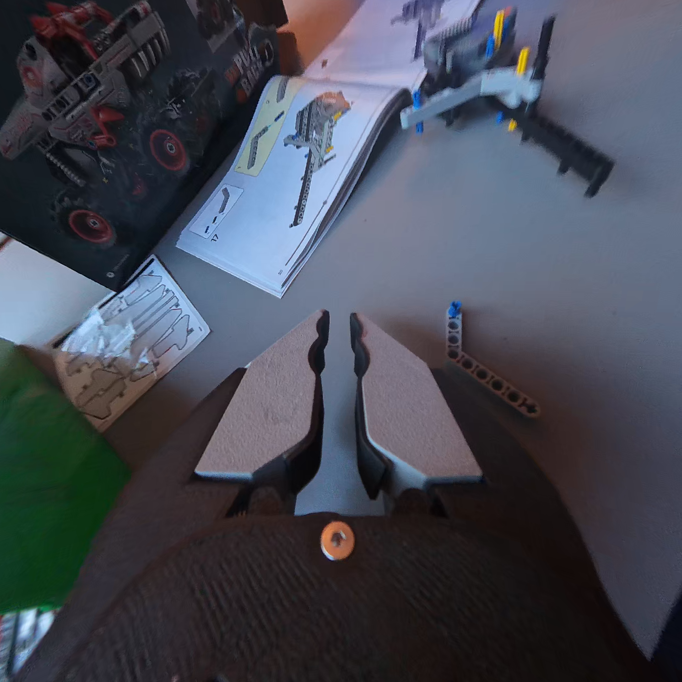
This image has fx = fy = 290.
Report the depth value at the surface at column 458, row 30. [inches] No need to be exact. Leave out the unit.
8
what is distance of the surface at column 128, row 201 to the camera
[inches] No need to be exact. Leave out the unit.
9
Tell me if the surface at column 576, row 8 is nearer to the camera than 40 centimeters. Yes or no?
yes
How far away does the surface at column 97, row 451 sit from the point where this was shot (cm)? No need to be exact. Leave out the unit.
17
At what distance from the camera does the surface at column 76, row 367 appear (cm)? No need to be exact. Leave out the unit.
22
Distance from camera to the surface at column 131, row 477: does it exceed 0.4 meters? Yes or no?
no
